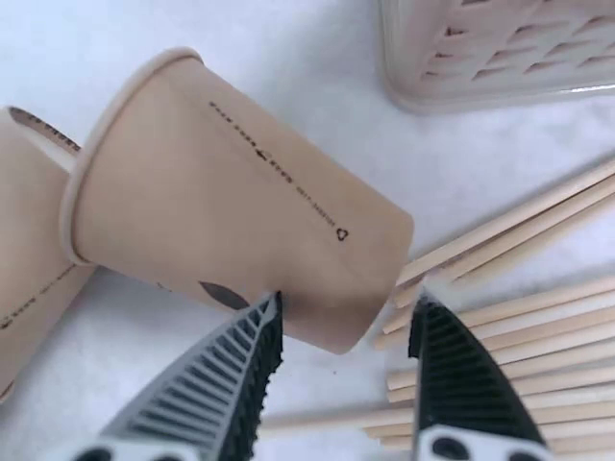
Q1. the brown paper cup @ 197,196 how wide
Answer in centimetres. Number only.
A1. 5.7

